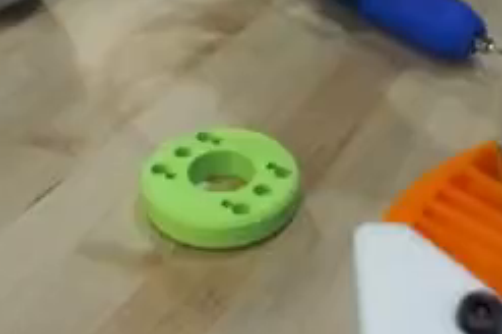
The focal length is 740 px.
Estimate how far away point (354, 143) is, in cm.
47.6
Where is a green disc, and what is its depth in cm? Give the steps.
Pixel: (218, 176)
Opposite edges: (143, 188), (299, 188)
Size in the image = 299 − 143 = 156 px
Physical size ≈ 8.5 cm
Distance from the camera = focal length × physical size ÷ size in the image = 740 × 8.5 ÷ 156 = 40.3 cm
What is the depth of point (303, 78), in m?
0.54
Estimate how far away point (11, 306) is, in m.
0.36
